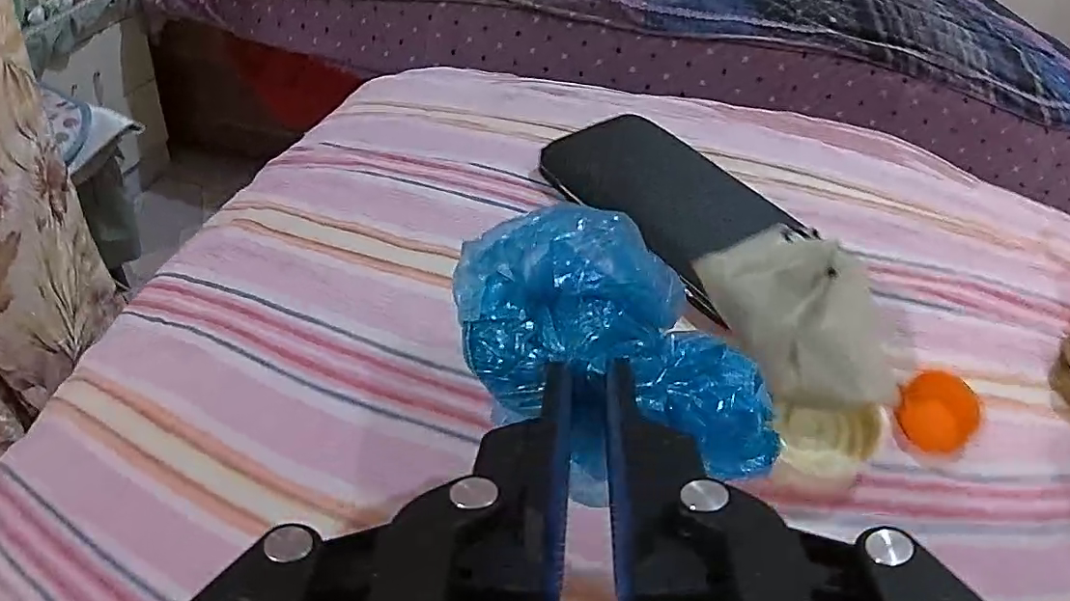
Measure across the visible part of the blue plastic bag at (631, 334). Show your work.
Physical size ~ 8.4 cm
Edge pixels: (454, 285), (757, 370)
Apparent size = sqrt((757 - 454)**2 + (370 - 285)**2) = 315 px
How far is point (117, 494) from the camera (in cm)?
15.0
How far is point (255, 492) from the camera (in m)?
0.17
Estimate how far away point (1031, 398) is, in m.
0.23
